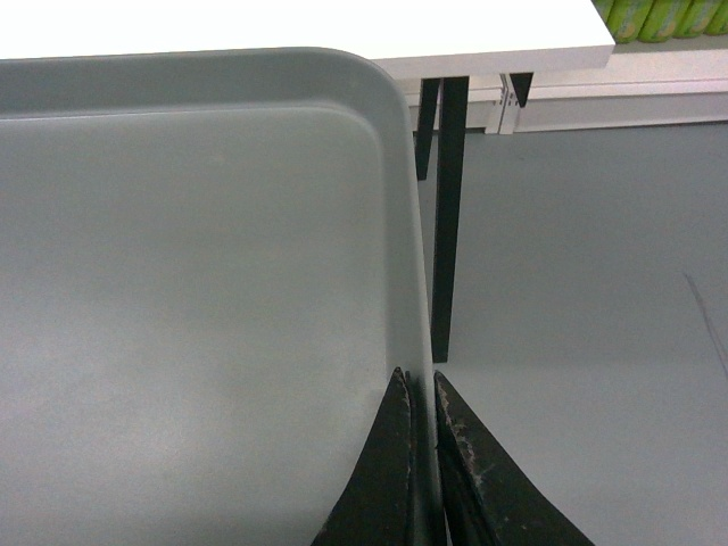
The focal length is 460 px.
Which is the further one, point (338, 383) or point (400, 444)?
point (338, 383)

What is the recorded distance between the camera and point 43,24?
1.436ft

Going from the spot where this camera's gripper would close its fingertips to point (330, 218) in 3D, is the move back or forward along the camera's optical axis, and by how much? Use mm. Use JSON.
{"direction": "forward", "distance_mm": 34}

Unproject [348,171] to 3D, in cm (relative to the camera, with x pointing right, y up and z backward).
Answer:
(-0.8, 3.5, -14.4)

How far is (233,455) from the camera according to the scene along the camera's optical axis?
100mm

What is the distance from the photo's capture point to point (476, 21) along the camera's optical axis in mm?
402

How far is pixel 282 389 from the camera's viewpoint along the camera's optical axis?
10.8 cm

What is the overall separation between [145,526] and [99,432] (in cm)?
2.4

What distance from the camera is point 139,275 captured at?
0.409 ft

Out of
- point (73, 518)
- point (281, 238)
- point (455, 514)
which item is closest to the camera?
point (455, 514)

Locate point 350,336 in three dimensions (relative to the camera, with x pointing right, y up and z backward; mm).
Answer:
(-5, -14, -114)

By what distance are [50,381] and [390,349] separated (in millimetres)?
82

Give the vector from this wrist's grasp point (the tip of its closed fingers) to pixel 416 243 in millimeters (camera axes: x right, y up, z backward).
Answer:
(1, 31, -2)

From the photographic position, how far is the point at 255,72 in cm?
15.3

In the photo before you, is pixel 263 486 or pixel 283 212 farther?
pixel 283 212

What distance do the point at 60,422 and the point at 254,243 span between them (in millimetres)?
63

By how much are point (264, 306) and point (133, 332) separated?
3.3 cm

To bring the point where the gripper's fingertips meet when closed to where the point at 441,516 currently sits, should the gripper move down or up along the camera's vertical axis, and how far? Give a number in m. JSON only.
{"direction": "down", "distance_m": 0.020}

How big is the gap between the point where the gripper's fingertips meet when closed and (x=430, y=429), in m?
0.016

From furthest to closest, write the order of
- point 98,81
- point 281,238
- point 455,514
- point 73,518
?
point 98,81 > point 281,238 > point 73,518 > point 455,514

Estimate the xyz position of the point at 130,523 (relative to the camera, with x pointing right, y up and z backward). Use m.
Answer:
(-0.050, -0.051, -0.094)

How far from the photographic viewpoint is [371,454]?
72 mm

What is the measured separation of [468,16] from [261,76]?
1.074ft

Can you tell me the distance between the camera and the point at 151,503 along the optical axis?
96 millimetres

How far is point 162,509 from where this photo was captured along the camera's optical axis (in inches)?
3.75

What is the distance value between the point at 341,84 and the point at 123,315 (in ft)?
0.323

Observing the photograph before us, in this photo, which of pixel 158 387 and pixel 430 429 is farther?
pixel 158 387
